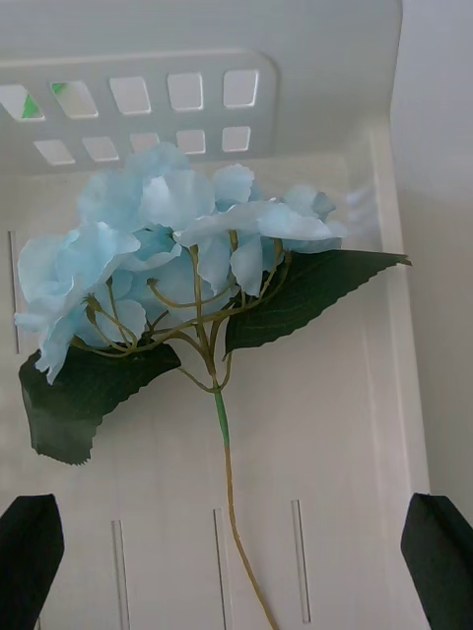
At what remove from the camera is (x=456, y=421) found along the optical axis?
0.822ft

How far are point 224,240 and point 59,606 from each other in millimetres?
230

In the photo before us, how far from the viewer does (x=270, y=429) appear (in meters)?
0.234

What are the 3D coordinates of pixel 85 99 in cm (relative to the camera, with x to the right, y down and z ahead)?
(-9.5, -13.8, 24.5)

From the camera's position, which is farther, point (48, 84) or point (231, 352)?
point (231, 352)

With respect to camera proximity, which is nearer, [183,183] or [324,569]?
[183,183]

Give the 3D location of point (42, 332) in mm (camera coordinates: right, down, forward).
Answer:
(-82, 7, 166)

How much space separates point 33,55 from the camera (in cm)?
15.0

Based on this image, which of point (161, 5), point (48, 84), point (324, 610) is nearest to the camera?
point (161, 5)

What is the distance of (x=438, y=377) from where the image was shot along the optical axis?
0.825ft

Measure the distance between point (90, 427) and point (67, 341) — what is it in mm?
48

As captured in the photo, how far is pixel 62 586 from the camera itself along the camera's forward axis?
0.222 m

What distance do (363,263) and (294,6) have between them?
4.39 inches

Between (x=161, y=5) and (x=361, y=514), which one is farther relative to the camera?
(x=361, y=514)

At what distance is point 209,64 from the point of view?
16.3 cm

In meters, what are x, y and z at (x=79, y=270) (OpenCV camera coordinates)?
(-0.063, -0.018, 0.157)

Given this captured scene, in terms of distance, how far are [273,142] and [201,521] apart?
22.7 centimetres

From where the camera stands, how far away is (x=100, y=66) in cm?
15.8

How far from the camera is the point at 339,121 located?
0.208m

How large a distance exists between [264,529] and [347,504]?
0.172 ft

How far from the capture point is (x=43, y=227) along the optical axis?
0.779ft

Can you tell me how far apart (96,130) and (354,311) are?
17.7 centimetres

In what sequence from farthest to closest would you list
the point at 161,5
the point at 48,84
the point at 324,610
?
1. the point at 324,610
2. the point at 48,84
3. the point at 161,5
